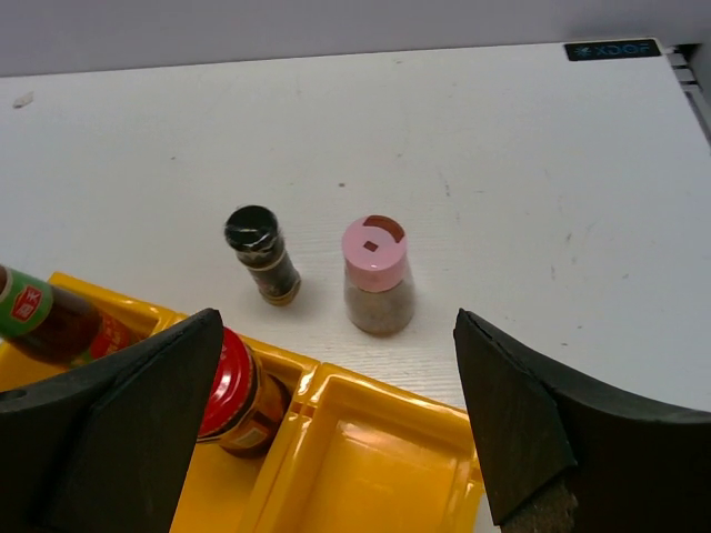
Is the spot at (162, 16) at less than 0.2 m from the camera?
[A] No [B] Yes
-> A
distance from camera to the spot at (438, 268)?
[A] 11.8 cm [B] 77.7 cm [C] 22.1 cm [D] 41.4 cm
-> D
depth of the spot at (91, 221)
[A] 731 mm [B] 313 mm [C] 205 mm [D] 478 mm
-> D
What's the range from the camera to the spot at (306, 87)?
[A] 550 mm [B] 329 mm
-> A
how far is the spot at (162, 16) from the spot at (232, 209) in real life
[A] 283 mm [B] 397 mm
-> A
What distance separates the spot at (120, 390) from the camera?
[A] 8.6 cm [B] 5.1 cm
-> A
